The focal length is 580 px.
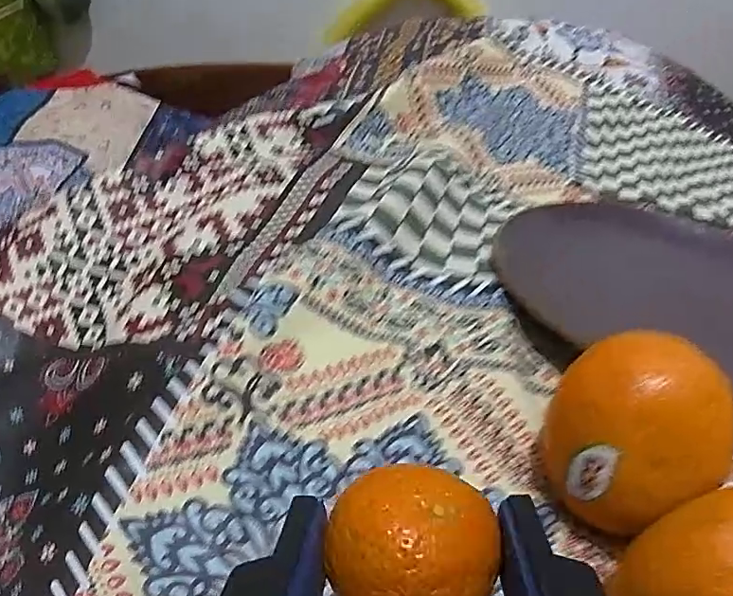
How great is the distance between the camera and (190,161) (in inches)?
12.50

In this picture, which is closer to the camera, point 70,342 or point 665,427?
point 665,427

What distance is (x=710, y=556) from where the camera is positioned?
0.11 meters

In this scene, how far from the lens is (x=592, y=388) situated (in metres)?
0.16

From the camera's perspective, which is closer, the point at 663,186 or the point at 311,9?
the point at 663,186

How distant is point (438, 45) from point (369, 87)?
3.77 inches

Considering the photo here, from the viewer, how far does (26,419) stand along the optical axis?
0.21m

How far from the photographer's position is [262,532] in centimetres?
15.9

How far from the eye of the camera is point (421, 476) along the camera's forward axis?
109 mm

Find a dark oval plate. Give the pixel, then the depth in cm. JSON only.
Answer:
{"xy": [670, 295], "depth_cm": 27.9}

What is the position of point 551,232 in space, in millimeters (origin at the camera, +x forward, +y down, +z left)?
(313, -38, -102)

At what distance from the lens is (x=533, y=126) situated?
0.44 meters

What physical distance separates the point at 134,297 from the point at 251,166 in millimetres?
110

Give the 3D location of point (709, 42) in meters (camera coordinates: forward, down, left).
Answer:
(1.239, -0.708, -0.878)

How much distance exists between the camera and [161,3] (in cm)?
133.2

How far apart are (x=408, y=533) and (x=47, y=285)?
243 mm

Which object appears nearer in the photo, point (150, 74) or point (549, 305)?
point (549, 305)

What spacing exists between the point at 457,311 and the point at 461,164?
5.70 inches
